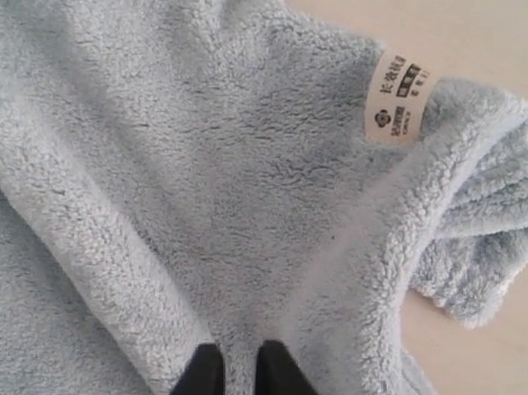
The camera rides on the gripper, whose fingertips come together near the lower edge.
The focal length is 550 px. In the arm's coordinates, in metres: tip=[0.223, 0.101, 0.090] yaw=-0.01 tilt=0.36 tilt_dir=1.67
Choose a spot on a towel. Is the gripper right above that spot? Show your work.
Towel: pixel (136, 176)
Going straight down, the gripper lands at: (247, 316)
Offset right in the image ≈ -0.046 m
Offset up in the image ≈ 0.056 m
Image right, in the arm's axes = (cos(yaw), sin(yaw)) = (cos(-0.01), sin(-0.01)) = (1.000, -0.010)
Image up, in the arm's axes = (-sin(yaw), cos(yaw)) = (0.010, 1.000)
Move = offset right * image right + offset up * image up = -0.046 * (1.000, -0.010) + 0.056 * (0.010, 1.000) = (-0.045, 0.056) m
Goal = tip + move = (0.223, 0.101) + (-0.045, 0.056) = (0.178, 0.157) m
Distance to move = sqrt((-0.045)^2 + 0.056^2) = 0.072 m
Lined up (within 0.02 m)? 0.072 >= 0.02, so no
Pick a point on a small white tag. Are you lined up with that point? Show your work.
Small white tag: pixel (399, 88)
Going straight down, the gripper lands at: (247, 316)
Offset right in the image ≈ 0.053 m
Offset up in the image ≈ 0.086 m
Image right, in the arm's axes = (cos(yaw), sin(yaw)) = (cos(-0.01), sin(-0.01)) = (1.000, -0.010)
Image up, in the arm's axes = (-sin(yaw), cos(yaw)) = (0.010, 1.000)
Move = offset right * image right + offset up * image up = 0.053 * (1.000, -0.010) + 0.086 * (0.010, 1.000) = (0.054, 0.085) m
Goal = tip + move = (0.223, 0.101) + (0.054, 0.085) = (0.277, 0.186) m
Distance to move = sqrt(0.054^2 + 0.085^2) = 0.101 m
Lined up (within 0.02 m)? 0.101 >= 0.02, so no
